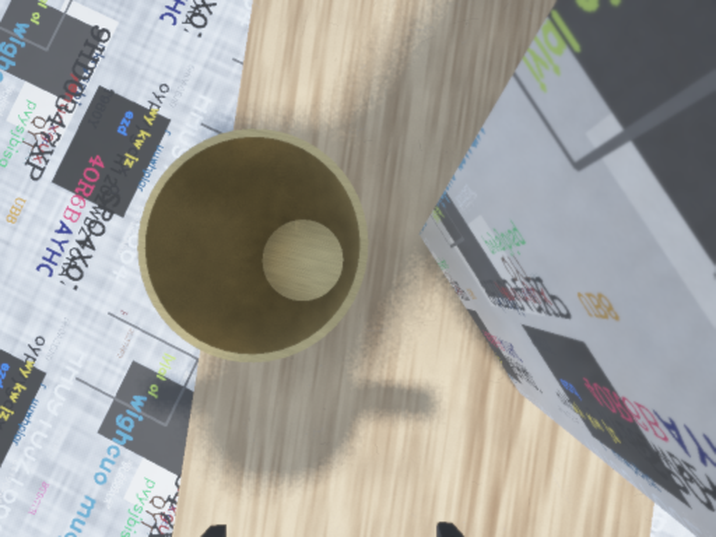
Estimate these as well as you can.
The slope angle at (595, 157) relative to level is 90°.
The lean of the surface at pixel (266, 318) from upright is 9°.
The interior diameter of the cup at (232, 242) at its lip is 7.2cm.
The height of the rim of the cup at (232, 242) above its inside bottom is 10.2cm.
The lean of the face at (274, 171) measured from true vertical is 8°.
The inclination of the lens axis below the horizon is 86°.
